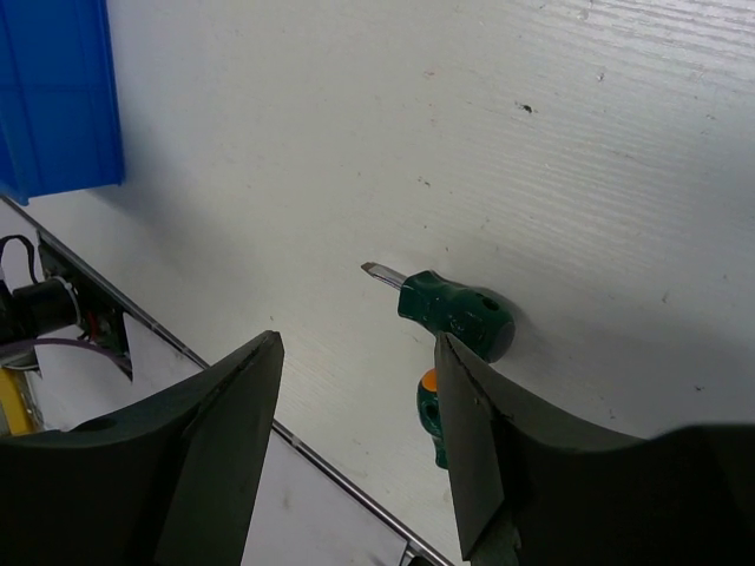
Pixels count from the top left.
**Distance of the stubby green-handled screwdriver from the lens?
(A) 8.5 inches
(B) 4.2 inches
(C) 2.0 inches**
(A)

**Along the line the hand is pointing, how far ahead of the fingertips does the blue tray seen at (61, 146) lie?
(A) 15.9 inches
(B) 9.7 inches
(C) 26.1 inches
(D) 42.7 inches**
(B)

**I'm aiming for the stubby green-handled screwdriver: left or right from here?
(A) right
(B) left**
(A)

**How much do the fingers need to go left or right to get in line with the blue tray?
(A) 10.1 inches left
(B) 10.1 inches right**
(A)

